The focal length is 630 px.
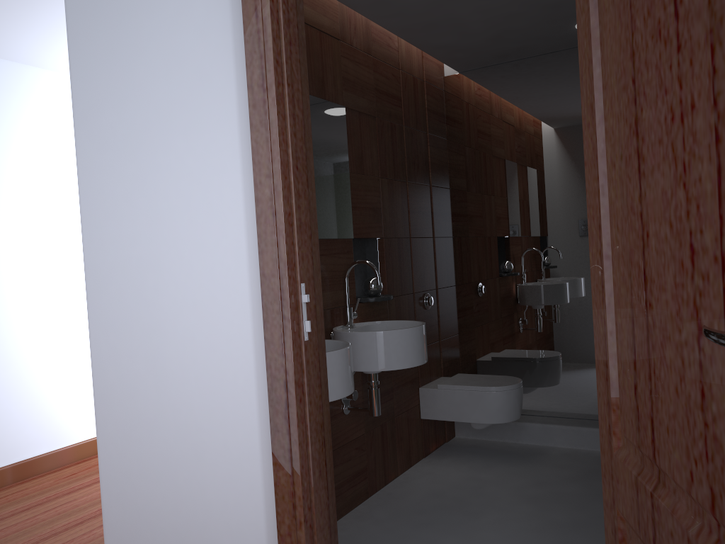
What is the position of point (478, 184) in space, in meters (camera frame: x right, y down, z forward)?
(0.74, -0.56, 4.00)

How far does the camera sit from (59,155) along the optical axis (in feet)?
13.1

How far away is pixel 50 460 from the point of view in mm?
3811

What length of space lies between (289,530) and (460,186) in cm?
293

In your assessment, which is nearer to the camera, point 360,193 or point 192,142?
point 192,142

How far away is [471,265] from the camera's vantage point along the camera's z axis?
4.05m

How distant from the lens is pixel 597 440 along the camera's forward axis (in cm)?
356

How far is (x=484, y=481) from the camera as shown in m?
3.20

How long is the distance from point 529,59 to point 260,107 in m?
2.79

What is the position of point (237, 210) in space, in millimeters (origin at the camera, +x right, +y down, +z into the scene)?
(-318, -156, 1595)

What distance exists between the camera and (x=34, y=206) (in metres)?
3.82

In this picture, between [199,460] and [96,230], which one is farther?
[96,230]

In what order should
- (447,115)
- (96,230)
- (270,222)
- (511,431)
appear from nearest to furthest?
(270,222), (96,230), (511,431), (447,115)

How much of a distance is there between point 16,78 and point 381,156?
2278mm

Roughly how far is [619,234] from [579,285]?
9.55ft

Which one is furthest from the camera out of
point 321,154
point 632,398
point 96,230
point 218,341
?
point 321,154

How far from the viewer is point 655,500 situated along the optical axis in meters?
0.85

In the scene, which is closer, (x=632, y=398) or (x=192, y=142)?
(x=632, y=398)

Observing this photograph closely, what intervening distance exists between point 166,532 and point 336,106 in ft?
6.45

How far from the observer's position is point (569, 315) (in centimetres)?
376

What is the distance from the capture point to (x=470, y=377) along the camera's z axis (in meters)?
3.68

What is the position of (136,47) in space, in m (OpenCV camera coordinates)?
(-0.63, -0.62, 1.75)

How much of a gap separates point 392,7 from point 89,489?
9.73 ft
